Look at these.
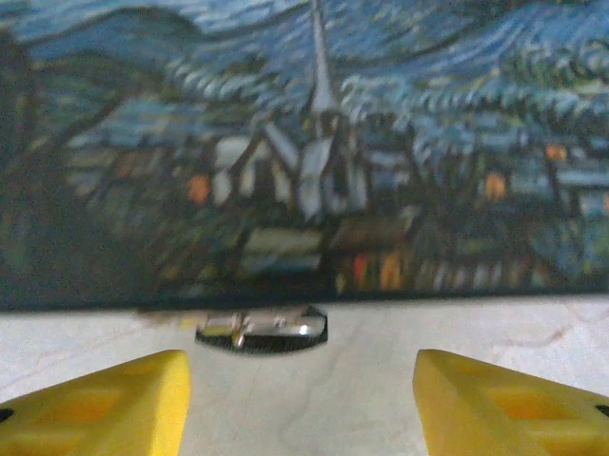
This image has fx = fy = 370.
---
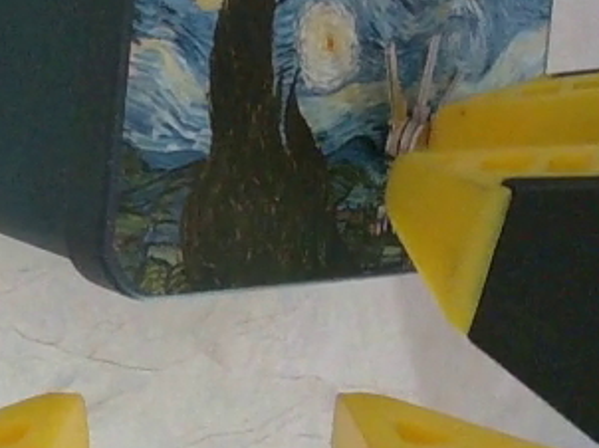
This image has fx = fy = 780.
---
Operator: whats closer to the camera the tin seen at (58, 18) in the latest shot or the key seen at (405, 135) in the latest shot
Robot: The tin
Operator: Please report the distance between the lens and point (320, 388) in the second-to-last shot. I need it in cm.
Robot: 11.4 centimetres
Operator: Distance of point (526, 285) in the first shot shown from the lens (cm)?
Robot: 12.6 centimetres
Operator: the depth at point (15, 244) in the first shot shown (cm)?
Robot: 11.4 centimetres
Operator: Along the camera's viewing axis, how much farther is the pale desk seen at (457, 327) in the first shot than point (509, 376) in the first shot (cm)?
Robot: 4.7 centimetres
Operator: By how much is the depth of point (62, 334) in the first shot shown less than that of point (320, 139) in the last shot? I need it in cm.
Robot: 8.0 centimetres
